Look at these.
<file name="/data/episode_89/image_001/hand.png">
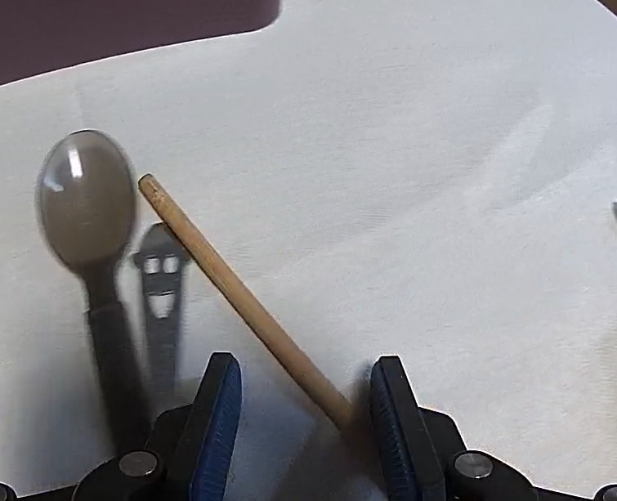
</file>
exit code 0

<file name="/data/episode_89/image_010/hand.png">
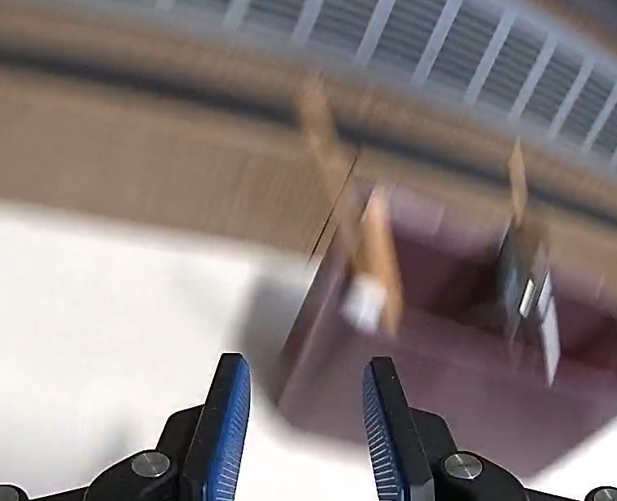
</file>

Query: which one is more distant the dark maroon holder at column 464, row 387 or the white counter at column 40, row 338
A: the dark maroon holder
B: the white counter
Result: B
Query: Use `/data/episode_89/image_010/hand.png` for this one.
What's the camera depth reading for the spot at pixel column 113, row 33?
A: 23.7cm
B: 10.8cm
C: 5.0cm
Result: A
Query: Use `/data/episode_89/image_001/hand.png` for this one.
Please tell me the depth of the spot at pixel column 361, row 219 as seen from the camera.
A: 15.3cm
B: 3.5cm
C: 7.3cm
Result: A
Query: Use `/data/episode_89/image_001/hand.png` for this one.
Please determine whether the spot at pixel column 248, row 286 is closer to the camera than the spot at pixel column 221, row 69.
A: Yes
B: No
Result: A
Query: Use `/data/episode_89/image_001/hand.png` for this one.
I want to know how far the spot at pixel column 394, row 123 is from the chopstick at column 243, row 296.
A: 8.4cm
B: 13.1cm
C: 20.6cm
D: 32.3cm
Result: A
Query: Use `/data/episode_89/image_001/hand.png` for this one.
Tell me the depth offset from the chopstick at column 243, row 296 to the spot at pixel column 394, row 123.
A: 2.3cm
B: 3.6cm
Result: B
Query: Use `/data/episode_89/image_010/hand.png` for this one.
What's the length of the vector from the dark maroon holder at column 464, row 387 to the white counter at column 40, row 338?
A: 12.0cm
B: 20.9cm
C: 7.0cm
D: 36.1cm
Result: B
